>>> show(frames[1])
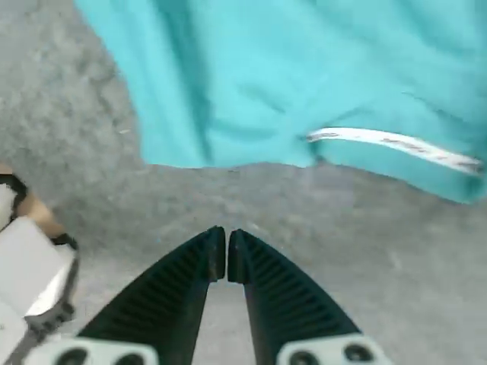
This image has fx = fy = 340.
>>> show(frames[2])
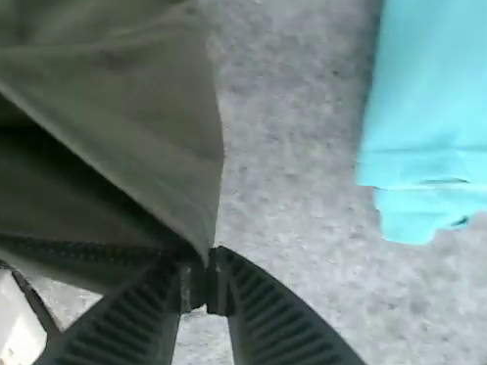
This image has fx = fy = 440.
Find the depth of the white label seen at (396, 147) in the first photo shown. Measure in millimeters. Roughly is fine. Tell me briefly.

Around 203 millimeters.

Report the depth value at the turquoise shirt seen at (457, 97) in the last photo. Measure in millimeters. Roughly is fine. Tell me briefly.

233 millimeters from the camera.

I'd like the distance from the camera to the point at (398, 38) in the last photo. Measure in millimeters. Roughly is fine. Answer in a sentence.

It's roughly 225 millimeters from the lens.

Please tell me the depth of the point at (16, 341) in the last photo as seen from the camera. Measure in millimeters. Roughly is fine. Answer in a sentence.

The point at (16, 341) in the last photo sits about 239 millimeters away.

